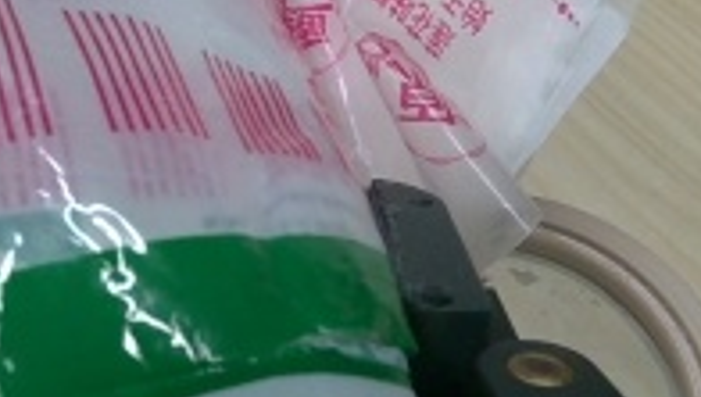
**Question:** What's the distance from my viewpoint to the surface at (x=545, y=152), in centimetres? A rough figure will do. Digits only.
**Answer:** 27

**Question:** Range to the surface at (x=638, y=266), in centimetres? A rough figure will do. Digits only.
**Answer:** 14

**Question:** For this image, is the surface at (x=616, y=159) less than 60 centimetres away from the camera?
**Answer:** Yes.

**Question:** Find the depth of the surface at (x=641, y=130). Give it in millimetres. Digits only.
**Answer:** 275

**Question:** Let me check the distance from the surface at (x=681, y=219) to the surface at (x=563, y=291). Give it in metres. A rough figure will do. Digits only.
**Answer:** 0.13

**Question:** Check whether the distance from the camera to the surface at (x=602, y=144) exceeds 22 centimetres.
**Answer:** Yes.

